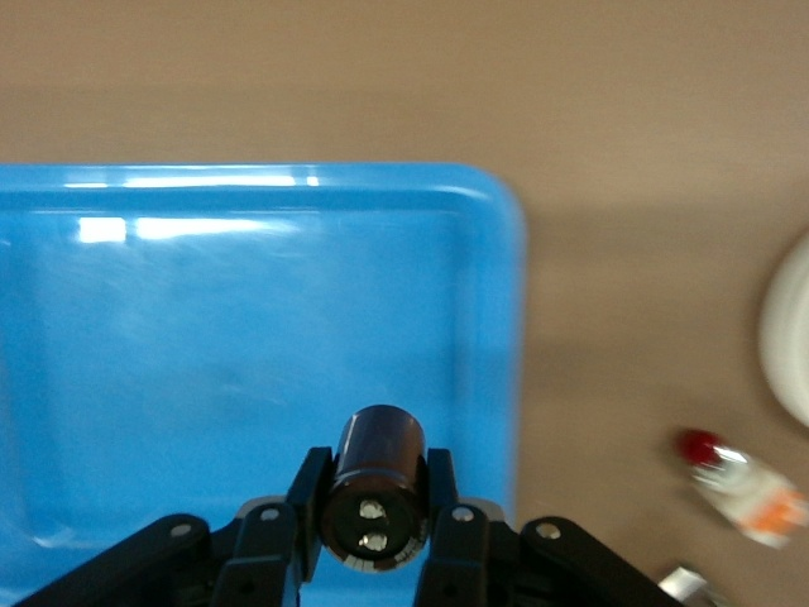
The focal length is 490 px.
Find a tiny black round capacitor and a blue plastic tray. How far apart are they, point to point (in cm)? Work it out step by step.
Tiny black round capacitor: pixel (374, 511), depth ≈ 12.5 cm
Blue plastic tray: pixel (204, 316), depth ≈ 29.2 cm
Offset across the image ≈ 12.3 cm
Depth offset = 29.2 − 12.5 = 16.7 cm
Total distance = √(offset across the image² + depth offset²) = √(12.3² + 16.7²) = 20.7 cm
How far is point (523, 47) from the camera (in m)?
0.268
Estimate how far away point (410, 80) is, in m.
0.270
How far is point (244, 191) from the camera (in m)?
0.260
